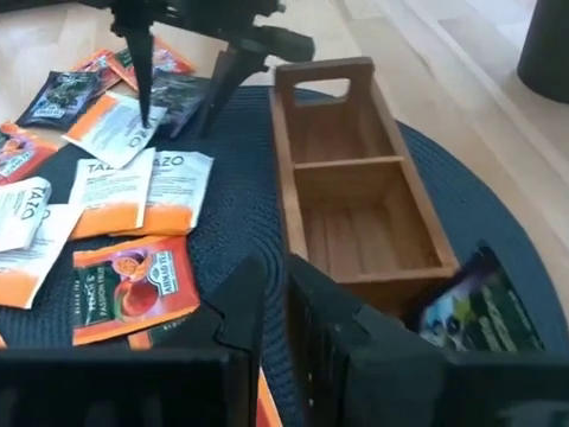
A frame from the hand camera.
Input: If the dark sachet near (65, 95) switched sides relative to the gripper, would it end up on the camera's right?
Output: yes
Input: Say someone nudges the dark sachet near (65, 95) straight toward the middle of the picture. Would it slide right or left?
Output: right
